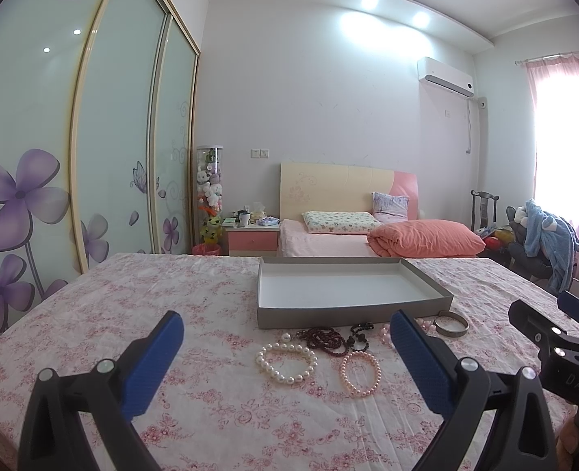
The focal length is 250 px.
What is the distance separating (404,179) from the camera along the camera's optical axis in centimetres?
242.1

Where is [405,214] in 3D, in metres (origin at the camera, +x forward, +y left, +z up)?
(2.355, -1.187, 0.220)

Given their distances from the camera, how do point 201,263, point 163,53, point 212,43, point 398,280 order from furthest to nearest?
1. point 212,43
2. point 163,53
3. point 201,263
4. point 398,280

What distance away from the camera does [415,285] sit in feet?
1.515

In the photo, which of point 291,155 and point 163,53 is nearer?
point 163,53

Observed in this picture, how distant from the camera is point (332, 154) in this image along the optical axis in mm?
2373

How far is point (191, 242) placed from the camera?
2.386 meters

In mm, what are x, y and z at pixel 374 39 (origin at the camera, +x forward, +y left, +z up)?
(2061, -968, 2240)

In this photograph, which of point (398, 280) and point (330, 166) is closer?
point (398, 280)

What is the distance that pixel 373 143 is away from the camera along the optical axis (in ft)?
7.785

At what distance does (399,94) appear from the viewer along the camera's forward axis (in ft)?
7.384

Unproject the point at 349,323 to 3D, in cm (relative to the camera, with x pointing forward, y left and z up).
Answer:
(33.5, -8.7, -12.6)

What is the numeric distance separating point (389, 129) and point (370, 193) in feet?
2.485

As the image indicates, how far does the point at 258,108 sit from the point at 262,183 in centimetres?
75.6

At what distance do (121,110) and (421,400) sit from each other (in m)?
1.568

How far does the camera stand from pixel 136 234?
4.331 ft

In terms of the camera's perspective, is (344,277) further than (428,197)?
No

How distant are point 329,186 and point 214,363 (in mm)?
2258

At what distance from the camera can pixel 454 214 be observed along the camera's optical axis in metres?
2.650

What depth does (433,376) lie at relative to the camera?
0.065m

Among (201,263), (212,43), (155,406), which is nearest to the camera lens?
(155,406)

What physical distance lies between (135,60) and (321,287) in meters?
1.574

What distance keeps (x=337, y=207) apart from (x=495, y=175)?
215.9 centimetres
